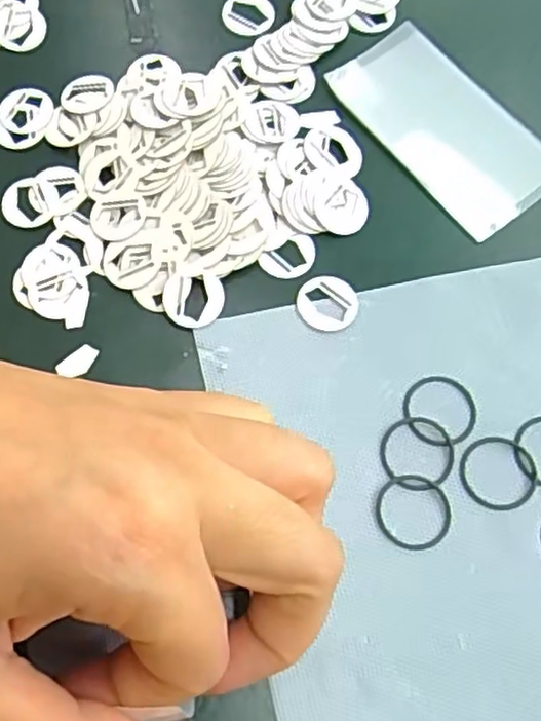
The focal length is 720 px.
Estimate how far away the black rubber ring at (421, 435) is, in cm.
20.1
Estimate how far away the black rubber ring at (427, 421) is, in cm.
20.4
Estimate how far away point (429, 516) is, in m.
0.194
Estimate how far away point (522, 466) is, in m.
0.198
